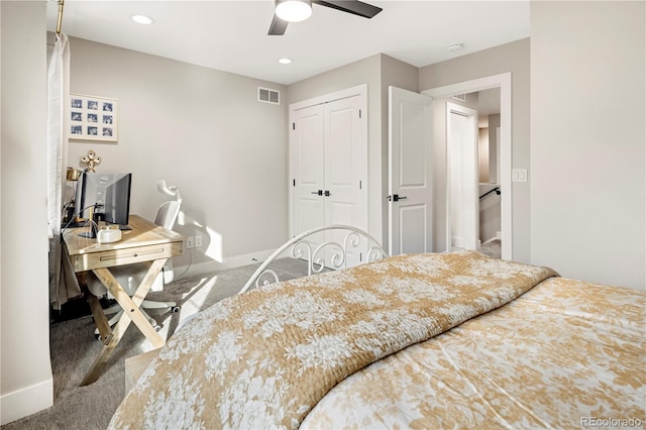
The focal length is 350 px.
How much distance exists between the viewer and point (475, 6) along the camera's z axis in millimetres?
2680

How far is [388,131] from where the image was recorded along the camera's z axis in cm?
374

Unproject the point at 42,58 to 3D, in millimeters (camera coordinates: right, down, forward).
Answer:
(-1331, -746, 1662)

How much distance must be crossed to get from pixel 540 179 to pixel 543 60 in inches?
30.0

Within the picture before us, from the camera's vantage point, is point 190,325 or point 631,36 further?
point 631,36

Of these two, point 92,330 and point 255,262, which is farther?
point 255,262

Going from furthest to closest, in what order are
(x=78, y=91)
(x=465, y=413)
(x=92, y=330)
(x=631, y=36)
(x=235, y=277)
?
(x=235, y=277) → (x=78, y=91) → (x=92, y=330) → (x=631, y=36) → (x=465, y=413)

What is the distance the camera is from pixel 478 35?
126 inches

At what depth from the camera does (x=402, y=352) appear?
879mm

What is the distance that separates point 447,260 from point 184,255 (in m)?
3.22

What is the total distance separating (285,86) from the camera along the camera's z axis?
485 cm

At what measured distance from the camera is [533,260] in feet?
7.70

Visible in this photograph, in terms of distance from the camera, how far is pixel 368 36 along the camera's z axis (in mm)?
3230

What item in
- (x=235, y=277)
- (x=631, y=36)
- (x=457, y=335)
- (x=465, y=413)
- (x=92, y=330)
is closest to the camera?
(x=465, y=413)

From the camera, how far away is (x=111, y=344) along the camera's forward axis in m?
2.12

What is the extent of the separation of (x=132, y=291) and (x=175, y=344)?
1492 mm

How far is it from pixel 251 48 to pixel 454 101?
261 cm

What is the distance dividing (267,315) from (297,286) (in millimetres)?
275

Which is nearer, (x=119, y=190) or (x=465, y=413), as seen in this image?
(x=465, y=413)

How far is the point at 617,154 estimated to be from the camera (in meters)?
1.98

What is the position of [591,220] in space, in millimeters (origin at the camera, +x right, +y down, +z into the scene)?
(1606, 33, 2088)

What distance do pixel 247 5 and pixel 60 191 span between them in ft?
6.03

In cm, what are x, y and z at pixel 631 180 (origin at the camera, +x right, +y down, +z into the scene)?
(171, -19, 194)
